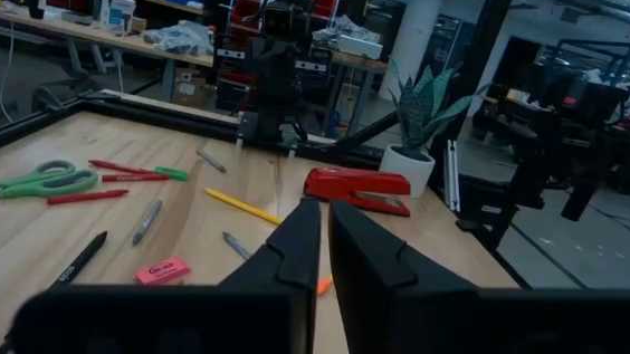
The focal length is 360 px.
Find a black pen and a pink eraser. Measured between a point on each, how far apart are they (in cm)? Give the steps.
Black pen: at (86, 255), depth: about 33.5 cm
Pink eraser: at (158, 274), depth: about 33.4 cm
Difference across the image: about 7.0 cm
Depth difference = 33.5 - 33.4 = 0.1 cm
Total distance = sqrt(difference across the image^2 + depth difference^2) = sqrt(7.0^2 + 0.1^2) = 7.0 cm
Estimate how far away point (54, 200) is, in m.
0.40
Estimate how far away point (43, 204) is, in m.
0.40
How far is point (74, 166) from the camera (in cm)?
47.3
